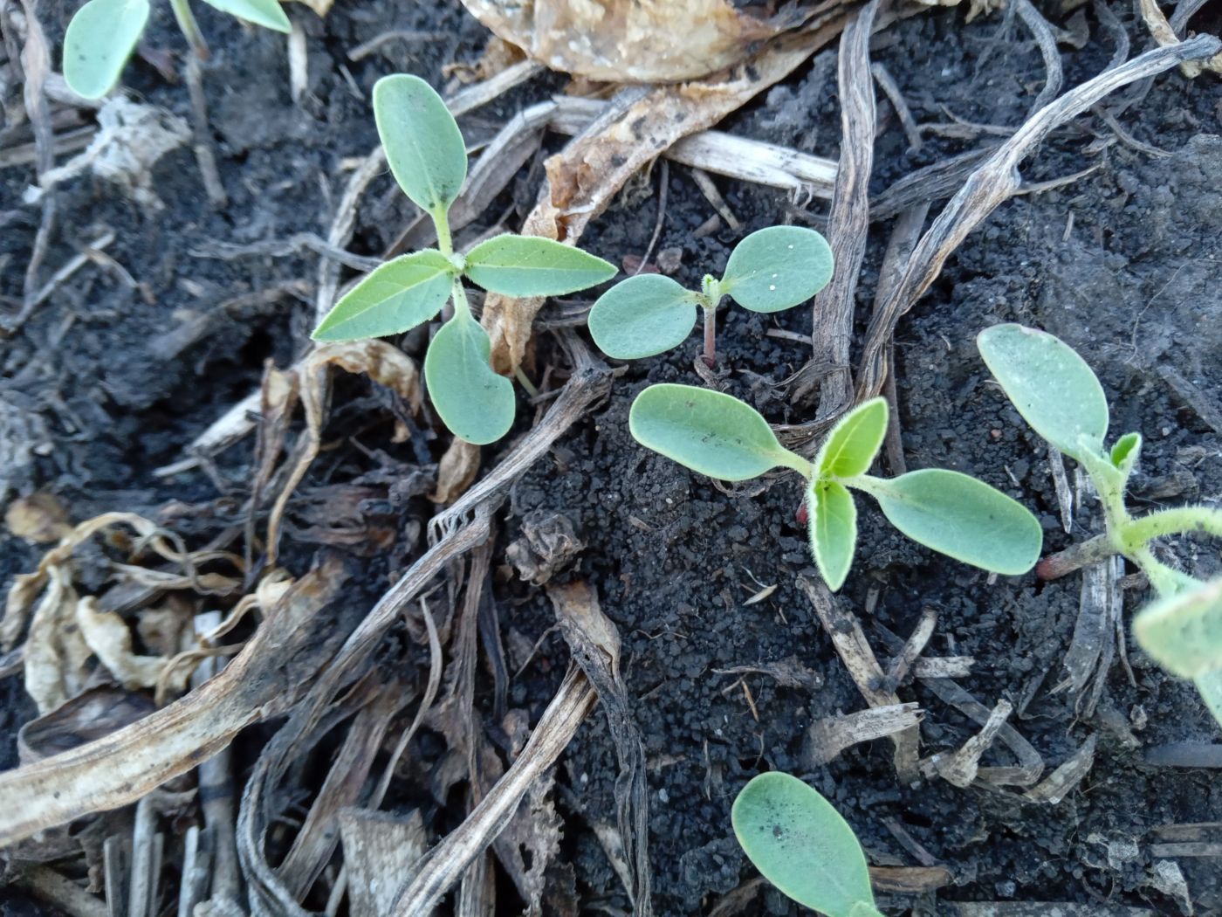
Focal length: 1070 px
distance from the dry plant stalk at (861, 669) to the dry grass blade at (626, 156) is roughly 8.6 centimeters
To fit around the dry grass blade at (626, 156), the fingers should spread 1.0 centimeters.
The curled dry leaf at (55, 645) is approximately 1.0 centimeters in width.
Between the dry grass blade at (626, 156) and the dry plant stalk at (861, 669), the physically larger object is the dry grass blade.
